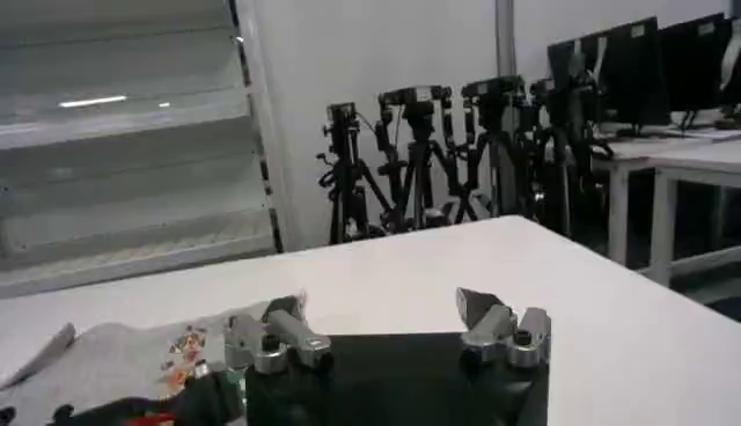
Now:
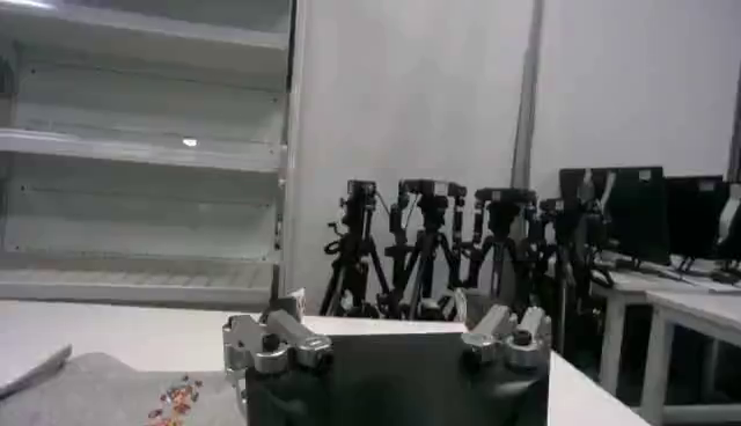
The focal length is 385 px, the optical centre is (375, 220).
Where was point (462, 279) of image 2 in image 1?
[462, 182]
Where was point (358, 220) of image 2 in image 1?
[344, 145]
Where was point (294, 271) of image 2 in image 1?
[293, 210]
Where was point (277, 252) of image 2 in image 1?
[269, 197]
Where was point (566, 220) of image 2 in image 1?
[559, 99]
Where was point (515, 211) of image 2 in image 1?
[505, 101]
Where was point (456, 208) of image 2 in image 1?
[444, 112]
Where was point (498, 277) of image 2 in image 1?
[497, 172]
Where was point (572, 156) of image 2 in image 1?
[558, 25]
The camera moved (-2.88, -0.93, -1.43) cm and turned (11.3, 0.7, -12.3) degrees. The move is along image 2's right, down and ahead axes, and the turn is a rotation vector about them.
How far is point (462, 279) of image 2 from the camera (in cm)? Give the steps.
In image 1: (462, 182)
Lens distortion: small
With the camera's turn undone = (462, 182) rotated by (-11.3, -0.7, 12.3) degrees = (455, 277)
Disparity in x = 455 − 462 = -7 px, too small to triangulate
Depth by eye ≈ 149.2 cm
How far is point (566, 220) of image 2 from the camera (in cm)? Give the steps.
In image 1: (559, 99)
Lens distortion: small
With the camera's turn undone = (559, 99) rotated by (-11.3, -0.7, 12.3) degrees = (560, 218)
Disparity in x = 560 − 566 = -6 px, too small to triangulate
Depth by eye ≈ 143.7 cm
